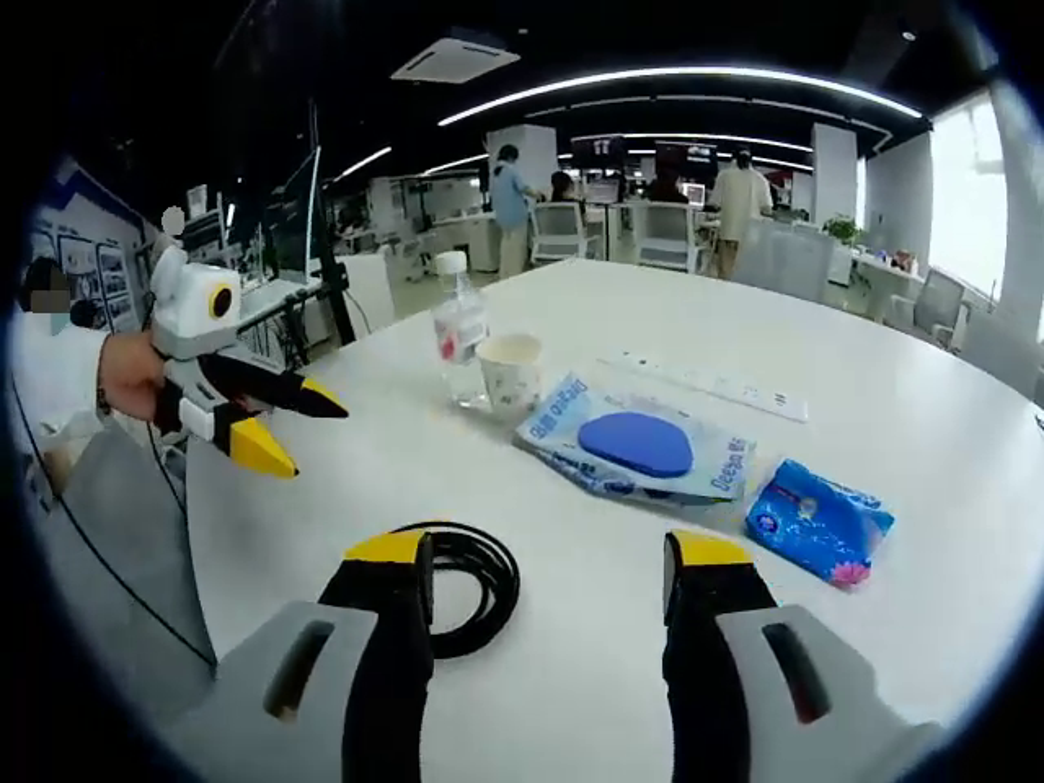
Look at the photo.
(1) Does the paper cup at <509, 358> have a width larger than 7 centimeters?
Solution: no
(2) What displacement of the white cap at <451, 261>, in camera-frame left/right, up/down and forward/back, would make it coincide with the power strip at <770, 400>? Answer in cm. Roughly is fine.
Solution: 38 right, 15 down, 4 forward
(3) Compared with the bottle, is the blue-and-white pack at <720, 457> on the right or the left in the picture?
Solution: right
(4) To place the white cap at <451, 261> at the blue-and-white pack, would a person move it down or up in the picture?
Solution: down
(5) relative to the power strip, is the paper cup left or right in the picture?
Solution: left
